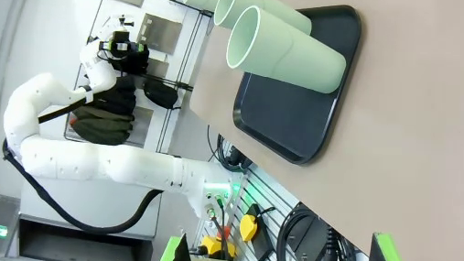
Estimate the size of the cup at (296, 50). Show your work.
Actual size ~ 17.0 cm
Edges: (230, 33), (345, 64)
Size in the image = sqrt((345 - 230)**2 + (64 - 33)**2) = 119 px
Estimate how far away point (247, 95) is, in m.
0.73
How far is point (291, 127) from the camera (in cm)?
55.9
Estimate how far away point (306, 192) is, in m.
0.50
